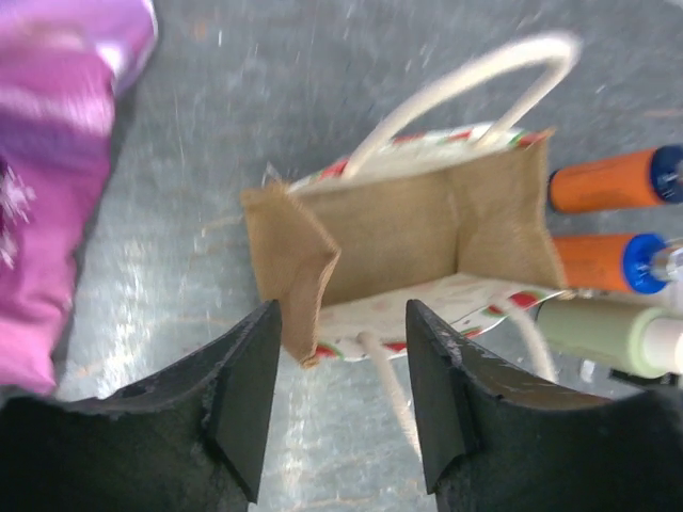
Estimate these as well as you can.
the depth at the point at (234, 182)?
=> Approximately 38.4 cm.
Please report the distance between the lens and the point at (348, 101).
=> The camera is 41.8 cm from the point at (348, 101).
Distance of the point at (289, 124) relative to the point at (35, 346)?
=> I get 27.9 cm.
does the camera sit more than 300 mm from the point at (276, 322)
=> No
